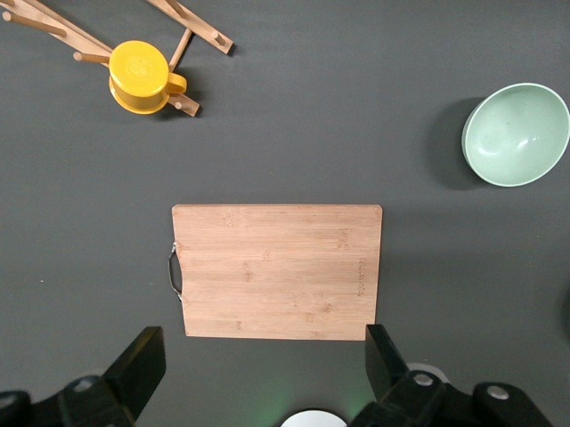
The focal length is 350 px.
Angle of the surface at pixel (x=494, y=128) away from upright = 87 degrees
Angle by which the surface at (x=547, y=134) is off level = 60 degrees
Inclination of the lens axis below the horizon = 75 degrees
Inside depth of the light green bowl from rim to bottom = 43 mm
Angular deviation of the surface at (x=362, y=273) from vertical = 89 degrees
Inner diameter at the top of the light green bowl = 125 mm
